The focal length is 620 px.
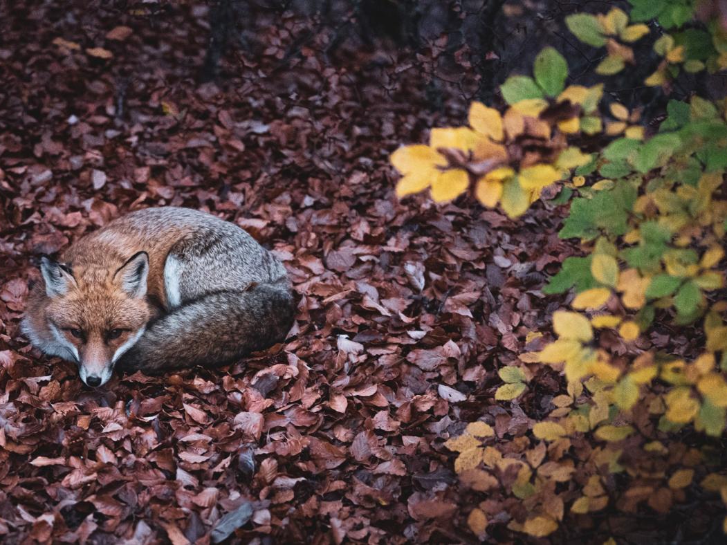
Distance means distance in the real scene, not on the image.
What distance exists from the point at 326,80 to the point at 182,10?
8.81ft

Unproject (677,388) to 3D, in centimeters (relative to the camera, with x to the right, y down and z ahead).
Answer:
(103, 38, 206)

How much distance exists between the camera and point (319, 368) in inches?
172

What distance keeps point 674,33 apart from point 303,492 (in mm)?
2860

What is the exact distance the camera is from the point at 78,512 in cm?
328

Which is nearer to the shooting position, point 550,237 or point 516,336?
point 516,336

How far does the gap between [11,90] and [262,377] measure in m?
5.22

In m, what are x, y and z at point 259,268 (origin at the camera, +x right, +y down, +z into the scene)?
(-0.81, -0.03, 4.81)

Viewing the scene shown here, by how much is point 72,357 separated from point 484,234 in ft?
11.8

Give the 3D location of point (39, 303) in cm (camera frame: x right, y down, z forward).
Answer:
(-232, 23, 439)

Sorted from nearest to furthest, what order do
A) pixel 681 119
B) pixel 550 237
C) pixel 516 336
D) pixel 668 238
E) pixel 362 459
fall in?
pixel 668 238, pixel 681 119, pixel 362 459, pixel 516 336, pixel 550 237

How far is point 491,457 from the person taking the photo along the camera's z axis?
2978 millimetres

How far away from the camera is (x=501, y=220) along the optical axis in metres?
5.90

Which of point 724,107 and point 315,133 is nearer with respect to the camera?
point 724,107

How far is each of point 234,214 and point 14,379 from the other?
251cm

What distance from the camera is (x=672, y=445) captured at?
2614mm

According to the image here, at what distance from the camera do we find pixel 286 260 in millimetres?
5427

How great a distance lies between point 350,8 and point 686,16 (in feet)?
24.4

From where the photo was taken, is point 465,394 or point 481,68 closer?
point 465,394

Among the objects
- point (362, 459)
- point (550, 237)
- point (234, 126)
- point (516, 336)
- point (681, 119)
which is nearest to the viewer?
point (681, 119)

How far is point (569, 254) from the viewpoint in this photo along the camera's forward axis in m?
5.23

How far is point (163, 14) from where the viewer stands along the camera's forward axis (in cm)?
844

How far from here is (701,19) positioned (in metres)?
1.88
